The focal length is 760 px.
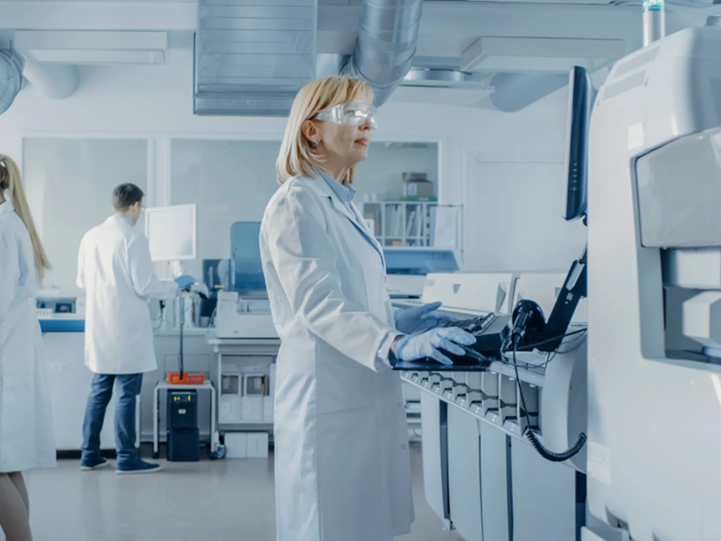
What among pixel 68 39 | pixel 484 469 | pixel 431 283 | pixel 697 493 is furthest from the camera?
pixel 68 39

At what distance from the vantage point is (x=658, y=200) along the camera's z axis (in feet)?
3.45

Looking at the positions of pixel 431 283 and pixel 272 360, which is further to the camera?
pixel 272 360

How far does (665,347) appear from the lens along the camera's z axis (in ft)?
3.61

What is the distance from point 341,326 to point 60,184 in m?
5.31

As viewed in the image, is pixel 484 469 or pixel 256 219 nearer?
pixel 484 469

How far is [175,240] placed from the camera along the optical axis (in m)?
4.70

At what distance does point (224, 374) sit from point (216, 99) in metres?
1.62

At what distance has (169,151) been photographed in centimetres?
600

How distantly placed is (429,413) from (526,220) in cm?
380

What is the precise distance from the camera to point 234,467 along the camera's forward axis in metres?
4.23

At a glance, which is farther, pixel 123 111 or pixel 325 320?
pixel 123 111

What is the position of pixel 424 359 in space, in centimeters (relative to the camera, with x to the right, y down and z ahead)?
(11, 15, 130)

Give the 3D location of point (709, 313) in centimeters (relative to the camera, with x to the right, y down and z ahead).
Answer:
(46, 6, 101)

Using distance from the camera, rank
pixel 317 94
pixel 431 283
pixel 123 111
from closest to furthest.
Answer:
pixel 317 94 < pixel 431 283 < pixel 123 111

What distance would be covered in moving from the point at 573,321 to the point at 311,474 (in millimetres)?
647

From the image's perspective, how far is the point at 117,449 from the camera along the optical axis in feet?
13.3

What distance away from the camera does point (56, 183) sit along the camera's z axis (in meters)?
6.07

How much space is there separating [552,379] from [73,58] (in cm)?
387

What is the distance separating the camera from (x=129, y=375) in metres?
4.04

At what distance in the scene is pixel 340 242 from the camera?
1.55 metres

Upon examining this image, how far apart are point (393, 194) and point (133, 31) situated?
8.99 ft

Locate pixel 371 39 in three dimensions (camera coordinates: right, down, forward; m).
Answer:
(0.05, -1.11, 3.65)
